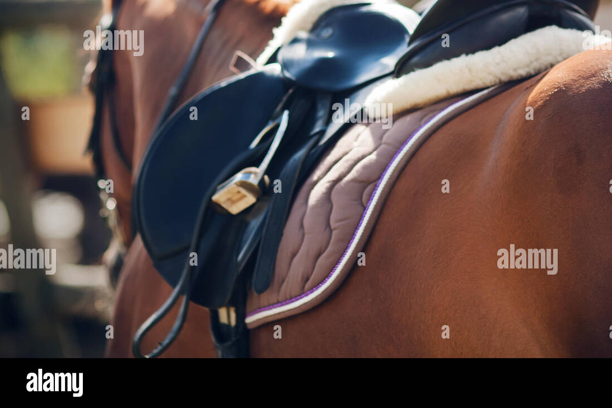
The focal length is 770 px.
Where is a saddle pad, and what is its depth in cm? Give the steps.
Location: (344, 207)
Opposite edges: (250, 325), (499, 85)
Size in the image = sqrt((499 - 250)^2 + (325 - 85)^2) = 346 px
Actual size: about 43.0 cm
Distance from the camera = focal length * actual size / size in the image = 770 * 43.0 / 346 = 95.7 cm
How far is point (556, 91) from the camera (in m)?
0.828
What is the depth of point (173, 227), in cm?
110.8
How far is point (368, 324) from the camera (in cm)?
93.1
